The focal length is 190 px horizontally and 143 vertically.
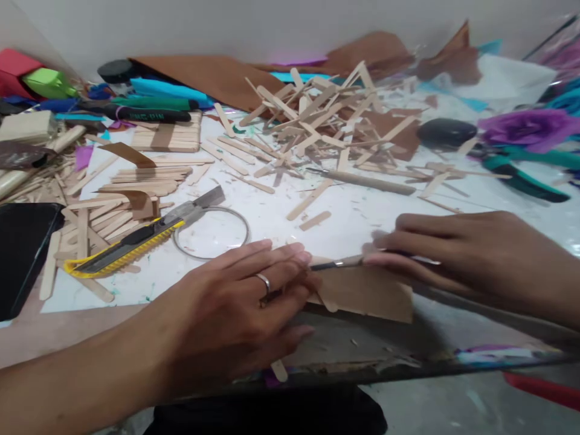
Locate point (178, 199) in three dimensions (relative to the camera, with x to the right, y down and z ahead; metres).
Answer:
(-0.137, -0.030, 0.216)

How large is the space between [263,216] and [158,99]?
0.286 meters

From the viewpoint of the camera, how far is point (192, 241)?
19.4cm

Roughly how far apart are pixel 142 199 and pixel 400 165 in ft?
1.085

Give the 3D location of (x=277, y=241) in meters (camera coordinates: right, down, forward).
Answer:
(-0.015, 0.035, 0.210)

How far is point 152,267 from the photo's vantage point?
0.175 meters

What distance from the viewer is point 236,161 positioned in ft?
0.833

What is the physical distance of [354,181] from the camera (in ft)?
0.836

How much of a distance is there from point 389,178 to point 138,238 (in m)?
0.308

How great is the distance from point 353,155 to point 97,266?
1.156 ft

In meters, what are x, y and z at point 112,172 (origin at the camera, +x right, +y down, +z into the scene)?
(-0.230, -0.078, 0.213)

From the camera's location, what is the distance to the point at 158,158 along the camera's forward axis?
23.8 cm

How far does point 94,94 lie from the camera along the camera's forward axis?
0.277 m

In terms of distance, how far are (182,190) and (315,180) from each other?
0.170 metres

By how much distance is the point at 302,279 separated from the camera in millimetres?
172

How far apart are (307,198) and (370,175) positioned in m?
0.096

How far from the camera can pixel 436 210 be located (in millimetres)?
257

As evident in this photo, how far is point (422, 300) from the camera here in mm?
208
